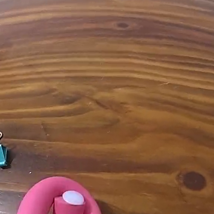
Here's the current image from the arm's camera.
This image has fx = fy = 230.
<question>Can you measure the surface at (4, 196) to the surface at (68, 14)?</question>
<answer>25.5 cm</answer>
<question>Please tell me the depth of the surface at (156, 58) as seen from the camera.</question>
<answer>23.5 cm</answer>
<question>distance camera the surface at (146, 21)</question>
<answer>28.8 cm</answer>
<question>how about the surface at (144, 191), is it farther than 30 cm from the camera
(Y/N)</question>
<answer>N</answer>
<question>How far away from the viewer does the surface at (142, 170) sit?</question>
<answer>15.4 cm</answer>
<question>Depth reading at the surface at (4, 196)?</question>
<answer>13.9 cm</answer>
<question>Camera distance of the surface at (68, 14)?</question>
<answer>30.5 cm</answer>
